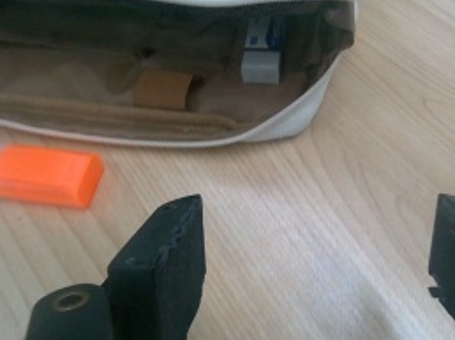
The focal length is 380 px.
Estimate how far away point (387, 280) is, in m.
0.146
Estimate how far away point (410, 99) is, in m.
0.185
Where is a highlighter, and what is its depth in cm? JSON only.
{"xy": [50, 177], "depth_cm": 15.5}
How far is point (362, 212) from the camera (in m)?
0.159
